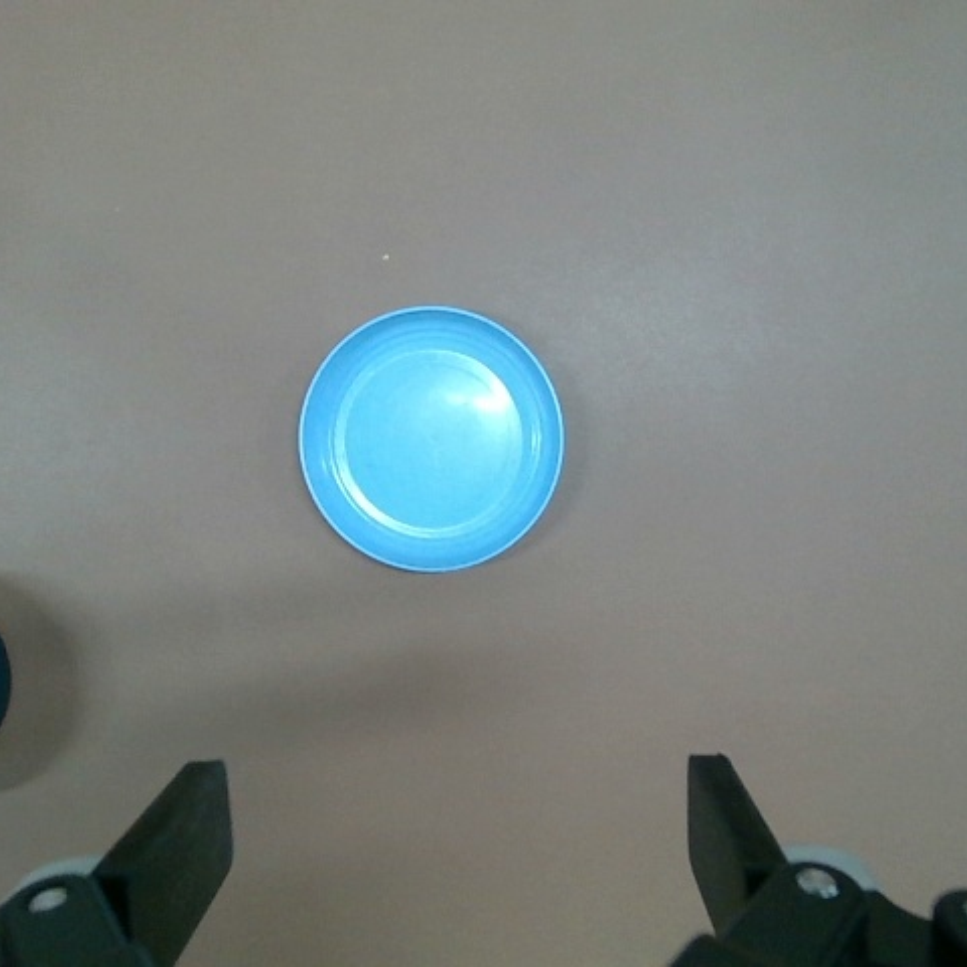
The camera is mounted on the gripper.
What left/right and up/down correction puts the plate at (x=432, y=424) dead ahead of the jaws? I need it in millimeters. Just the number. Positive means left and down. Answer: (+44, -57)
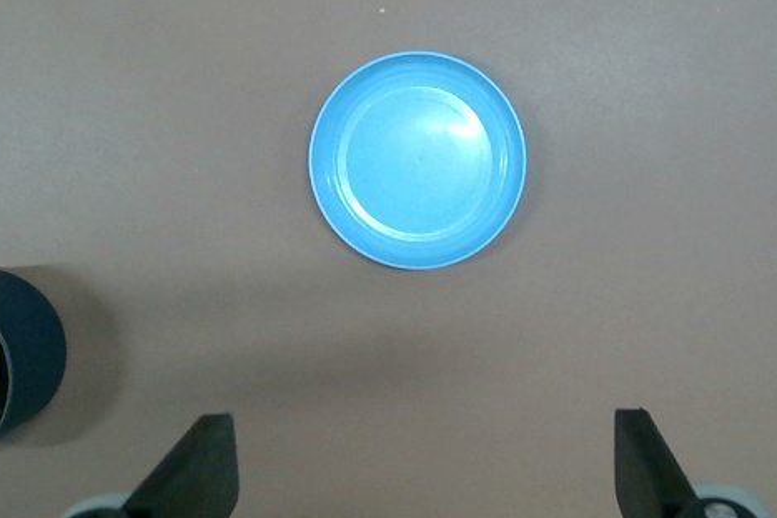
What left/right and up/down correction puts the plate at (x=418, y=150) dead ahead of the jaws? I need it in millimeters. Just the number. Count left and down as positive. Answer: (+31, -43)
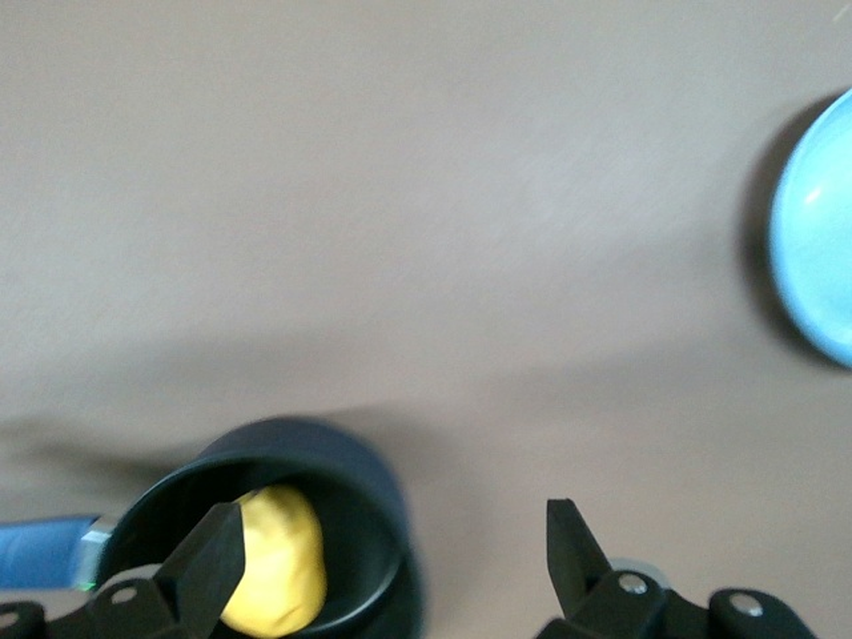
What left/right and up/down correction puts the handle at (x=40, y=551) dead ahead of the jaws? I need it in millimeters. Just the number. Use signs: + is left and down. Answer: (+183, +66)
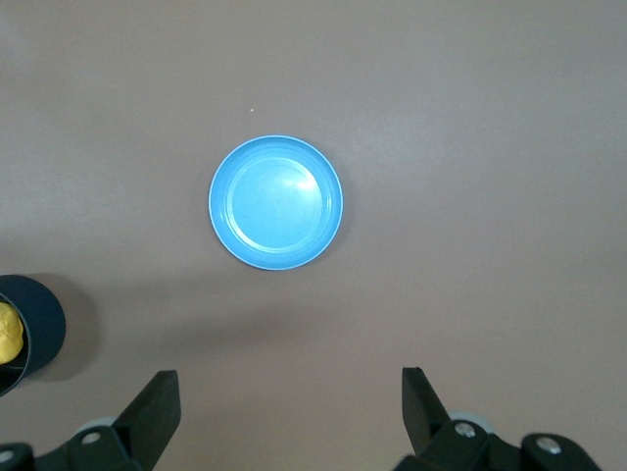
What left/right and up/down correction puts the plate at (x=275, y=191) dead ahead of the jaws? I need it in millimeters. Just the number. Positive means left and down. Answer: (+45, -80)
